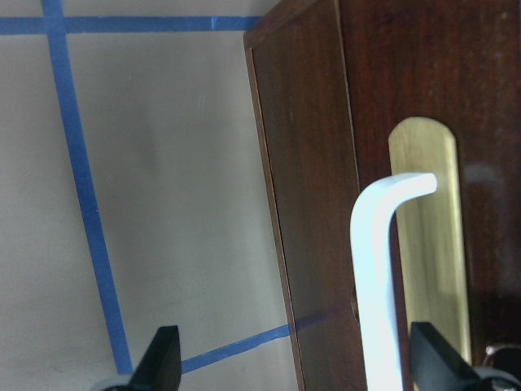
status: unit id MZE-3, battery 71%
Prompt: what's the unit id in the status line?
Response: MZE-3

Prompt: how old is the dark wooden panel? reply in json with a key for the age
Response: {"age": null, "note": "can't tell from a photo"}

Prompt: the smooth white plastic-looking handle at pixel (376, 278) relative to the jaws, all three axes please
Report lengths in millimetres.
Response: 28 millimetres right, 32 millimetres up, 23 millimetres back

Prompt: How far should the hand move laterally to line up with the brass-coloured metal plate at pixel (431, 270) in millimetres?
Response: 53 millimetres right

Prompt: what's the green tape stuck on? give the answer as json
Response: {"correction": "the tape is blue, not green", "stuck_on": "a plain grey surface"}

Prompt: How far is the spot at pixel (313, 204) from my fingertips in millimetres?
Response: 89 millimetres

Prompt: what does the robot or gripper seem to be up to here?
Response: reaching for a handle, maybe to open a door

